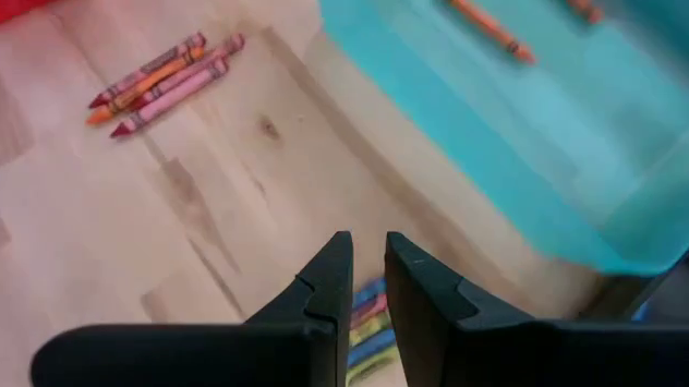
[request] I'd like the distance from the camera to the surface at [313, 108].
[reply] 0.245 metres
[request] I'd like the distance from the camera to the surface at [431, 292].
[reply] 0.070 metres
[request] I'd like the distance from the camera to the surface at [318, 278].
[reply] 0.074 metres
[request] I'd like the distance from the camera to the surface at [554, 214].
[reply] 0.231 metres
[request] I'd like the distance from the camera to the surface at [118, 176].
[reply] 0.230 metres
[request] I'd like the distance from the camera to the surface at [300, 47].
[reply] 0.255 metres
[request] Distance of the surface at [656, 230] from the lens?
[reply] 0.192 metres
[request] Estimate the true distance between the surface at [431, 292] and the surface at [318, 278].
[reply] 0.023 metres
